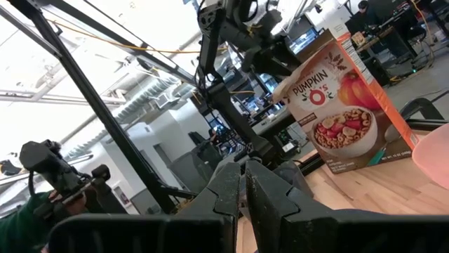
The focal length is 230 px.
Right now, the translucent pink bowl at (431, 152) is forty-four centimetres from the gripper tips.
